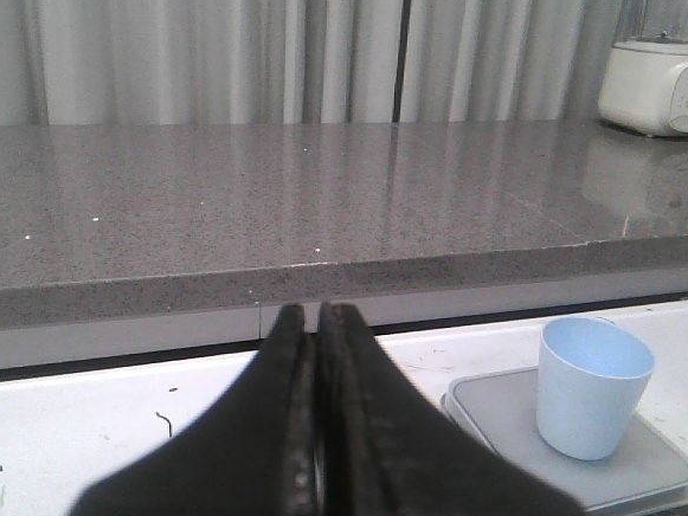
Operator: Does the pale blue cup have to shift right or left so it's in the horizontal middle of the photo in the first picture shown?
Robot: left
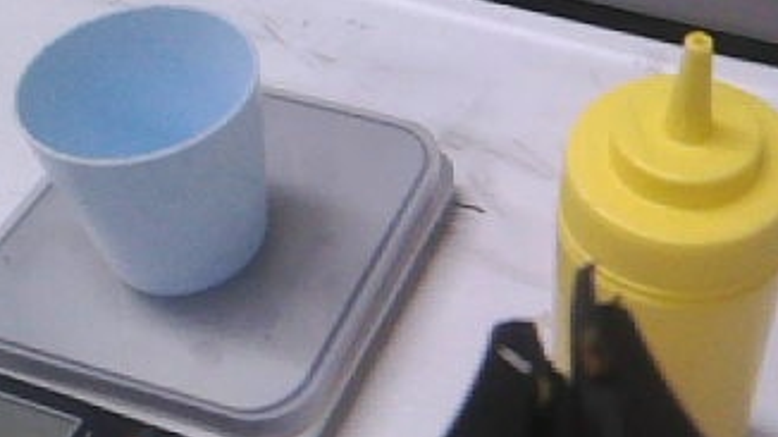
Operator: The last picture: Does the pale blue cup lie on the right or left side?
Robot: left
